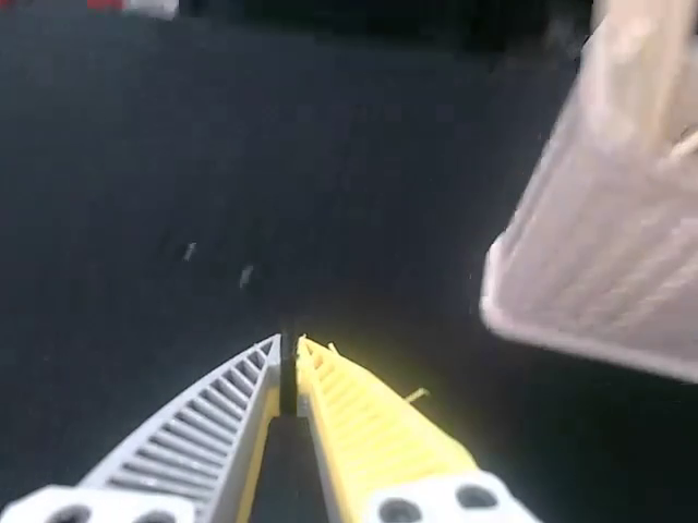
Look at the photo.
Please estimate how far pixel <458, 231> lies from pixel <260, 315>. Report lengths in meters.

It comes to 0.13 m.

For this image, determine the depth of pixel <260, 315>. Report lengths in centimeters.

28 cm from the camera.

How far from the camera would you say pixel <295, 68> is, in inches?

I'd estimate 15 in.

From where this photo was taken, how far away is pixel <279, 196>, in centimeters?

32 cm or so.

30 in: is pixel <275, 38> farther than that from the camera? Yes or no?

No.

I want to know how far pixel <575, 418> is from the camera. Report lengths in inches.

It's about 10 in away.

